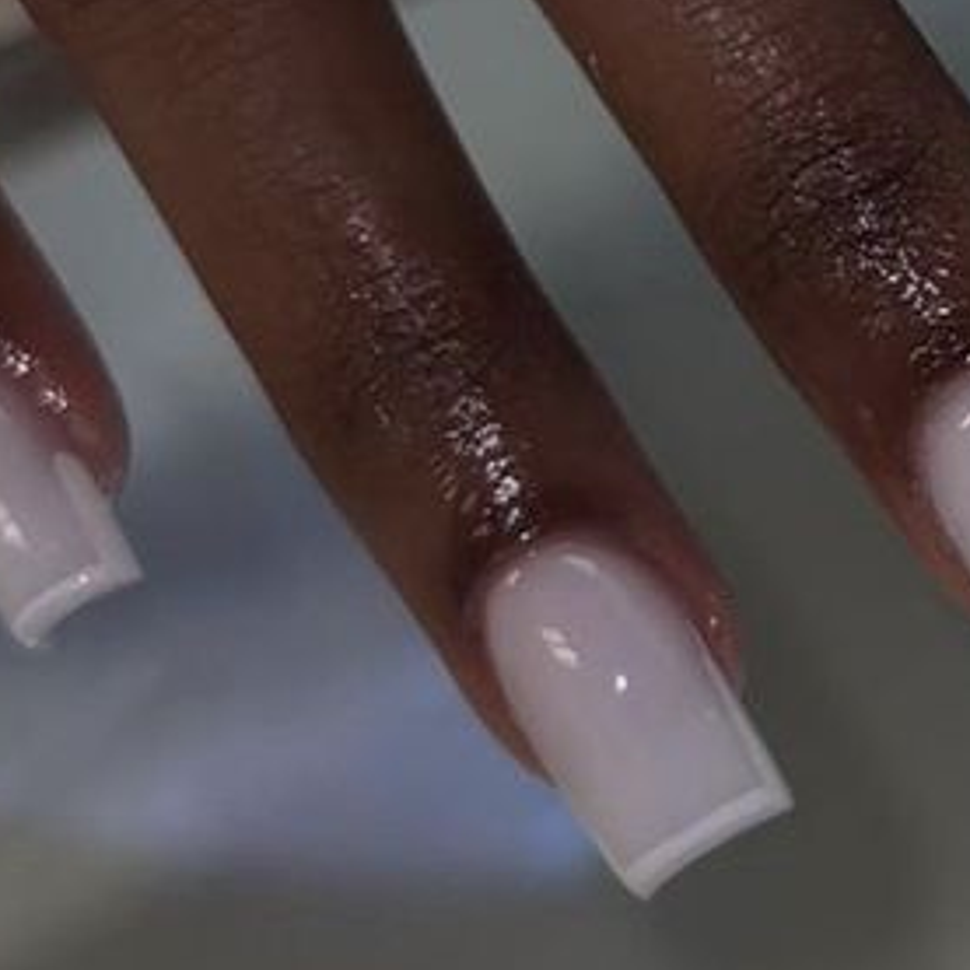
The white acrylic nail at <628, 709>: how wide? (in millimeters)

approximately 10 mm

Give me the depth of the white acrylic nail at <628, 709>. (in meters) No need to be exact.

approximately 0.24 m

